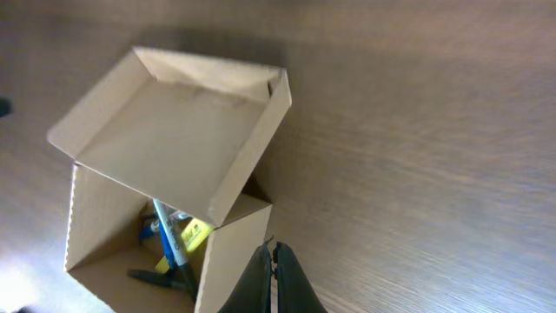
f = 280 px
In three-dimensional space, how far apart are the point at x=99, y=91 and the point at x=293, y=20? approx 22.2 centimeters
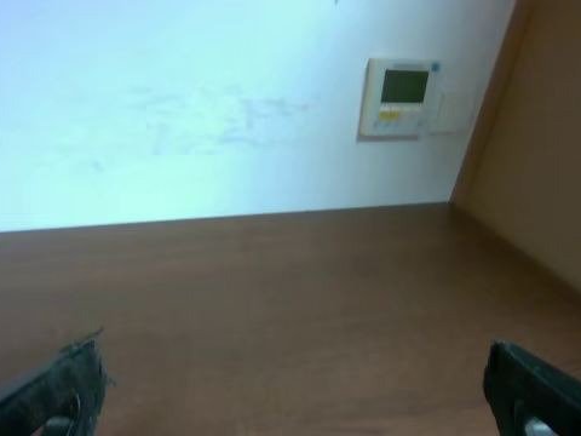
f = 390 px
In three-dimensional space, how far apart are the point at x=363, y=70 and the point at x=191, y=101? approx 27.1 centimeters
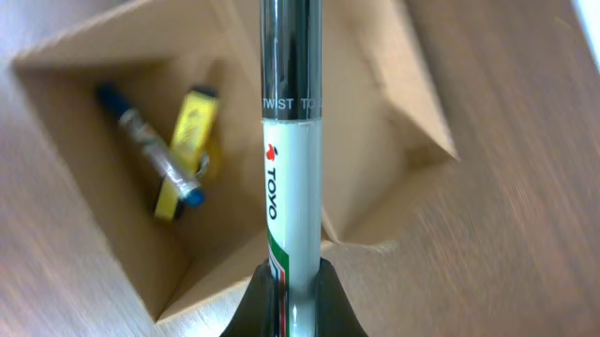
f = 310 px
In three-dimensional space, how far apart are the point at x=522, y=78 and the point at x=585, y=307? approx 27.7 centimeters
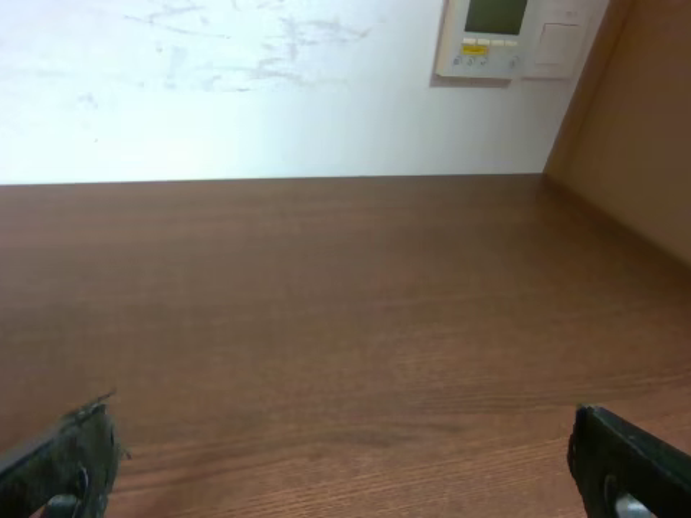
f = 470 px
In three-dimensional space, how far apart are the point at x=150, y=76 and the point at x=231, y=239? approx 21.4 centimeters
